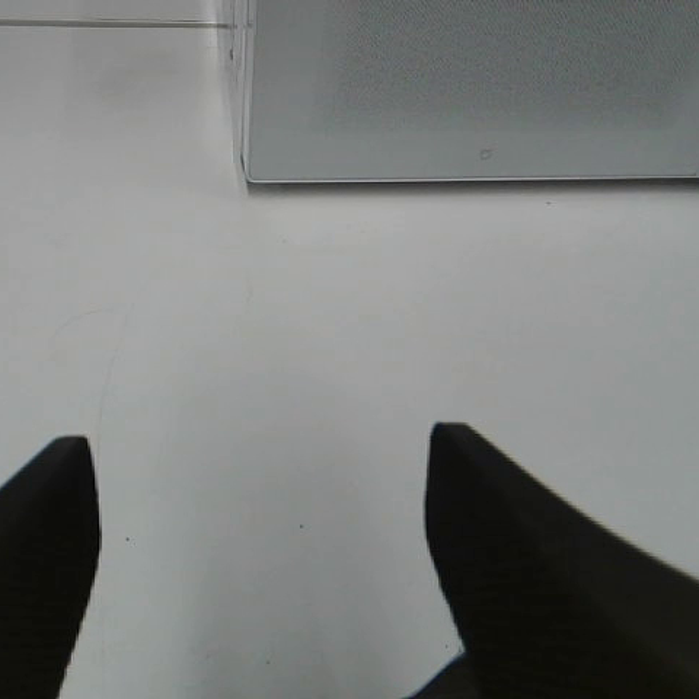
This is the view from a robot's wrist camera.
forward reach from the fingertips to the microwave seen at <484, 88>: 36.7 cm
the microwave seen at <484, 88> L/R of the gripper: right
